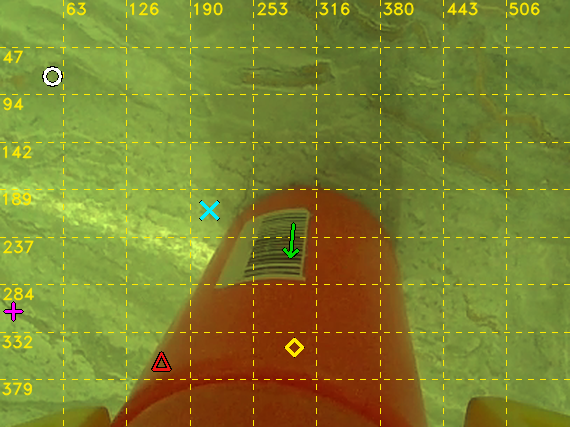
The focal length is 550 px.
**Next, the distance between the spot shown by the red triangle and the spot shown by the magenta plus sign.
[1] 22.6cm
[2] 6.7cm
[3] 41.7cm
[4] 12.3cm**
4

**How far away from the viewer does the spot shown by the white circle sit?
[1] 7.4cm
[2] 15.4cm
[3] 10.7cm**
2

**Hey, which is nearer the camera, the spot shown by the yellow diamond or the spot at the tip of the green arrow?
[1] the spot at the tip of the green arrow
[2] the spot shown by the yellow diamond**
2

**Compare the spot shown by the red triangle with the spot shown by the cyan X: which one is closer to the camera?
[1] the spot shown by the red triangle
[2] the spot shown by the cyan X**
1

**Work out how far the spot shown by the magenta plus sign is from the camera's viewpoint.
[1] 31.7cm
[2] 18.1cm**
2

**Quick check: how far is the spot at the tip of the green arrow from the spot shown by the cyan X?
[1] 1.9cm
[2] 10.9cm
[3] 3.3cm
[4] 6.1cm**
4

